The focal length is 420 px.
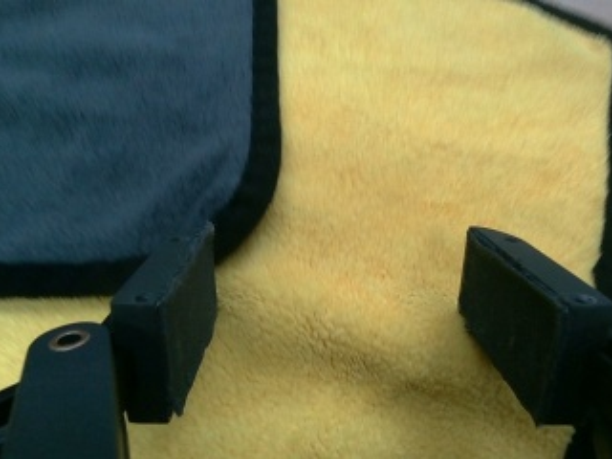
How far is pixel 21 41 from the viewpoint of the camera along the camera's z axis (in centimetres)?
17.4

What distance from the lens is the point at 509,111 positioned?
0.505 feet

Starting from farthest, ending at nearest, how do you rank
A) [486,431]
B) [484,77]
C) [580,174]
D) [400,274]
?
[484,77], [580,174], [400,274], [486,431]

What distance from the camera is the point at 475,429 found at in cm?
8.8

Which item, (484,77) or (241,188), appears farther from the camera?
(484,77)

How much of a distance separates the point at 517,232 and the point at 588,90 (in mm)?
89

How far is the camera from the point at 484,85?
16.3 cm

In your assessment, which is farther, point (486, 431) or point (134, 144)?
point (134, 144)

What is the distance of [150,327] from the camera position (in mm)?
66

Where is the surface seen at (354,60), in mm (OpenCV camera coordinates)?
(20, -70, 171)

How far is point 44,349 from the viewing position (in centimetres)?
6.2

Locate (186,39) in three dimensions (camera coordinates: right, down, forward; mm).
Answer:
(-51, -81, 176)

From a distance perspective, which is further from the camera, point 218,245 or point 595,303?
point 218,245

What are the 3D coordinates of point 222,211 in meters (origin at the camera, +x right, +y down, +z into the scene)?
(-0.024, -0.005, 0.121)

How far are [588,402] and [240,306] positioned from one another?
70 millimetres

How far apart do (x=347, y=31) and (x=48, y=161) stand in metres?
0.128

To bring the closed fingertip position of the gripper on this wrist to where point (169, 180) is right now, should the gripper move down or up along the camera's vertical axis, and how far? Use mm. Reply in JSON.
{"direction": "up", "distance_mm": 22}

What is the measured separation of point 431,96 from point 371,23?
47 mm

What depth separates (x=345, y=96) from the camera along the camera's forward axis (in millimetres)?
161

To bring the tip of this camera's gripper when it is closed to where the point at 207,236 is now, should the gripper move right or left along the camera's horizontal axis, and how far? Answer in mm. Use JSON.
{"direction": "left", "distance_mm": 31}

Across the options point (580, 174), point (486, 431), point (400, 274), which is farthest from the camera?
point (580, 174)

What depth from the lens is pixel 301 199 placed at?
0.125 metres

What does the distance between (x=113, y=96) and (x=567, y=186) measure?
0.163m

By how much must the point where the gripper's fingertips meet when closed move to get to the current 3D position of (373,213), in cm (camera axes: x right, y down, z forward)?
(1.1, -1.1, 0.9)

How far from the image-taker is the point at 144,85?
0.164 meters

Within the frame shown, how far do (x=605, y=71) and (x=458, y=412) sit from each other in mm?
157

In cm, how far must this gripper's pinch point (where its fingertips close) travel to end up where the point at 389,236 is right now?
1.6
